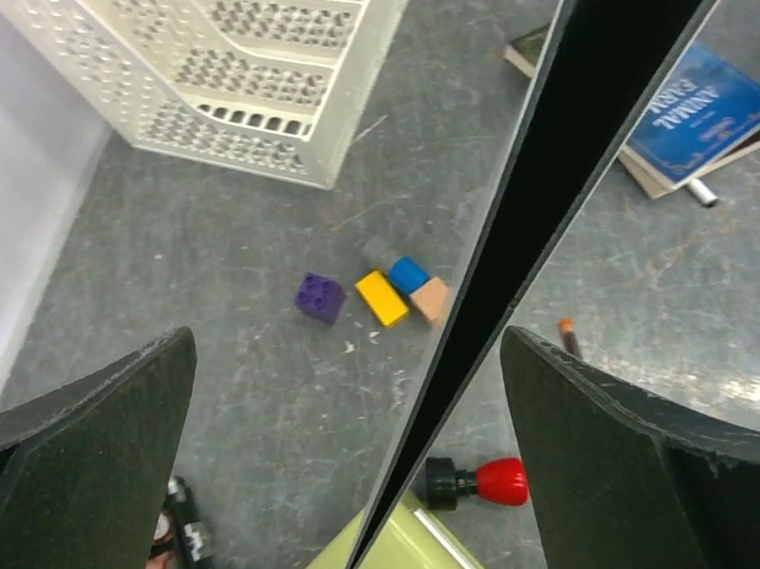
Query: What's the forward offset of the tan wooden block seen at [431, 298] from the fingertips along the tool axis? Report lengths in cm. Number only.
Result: 19.7
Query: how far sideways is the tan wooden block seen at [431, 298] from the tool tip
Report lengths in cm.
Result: right 7.0
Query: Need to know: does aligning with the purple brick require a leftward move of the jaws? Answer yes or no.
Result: yes
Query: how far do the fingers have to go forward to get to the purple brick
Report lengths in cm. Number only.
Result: 20.5
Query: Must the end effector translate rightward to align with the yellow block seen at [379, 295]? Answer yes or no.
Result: yes
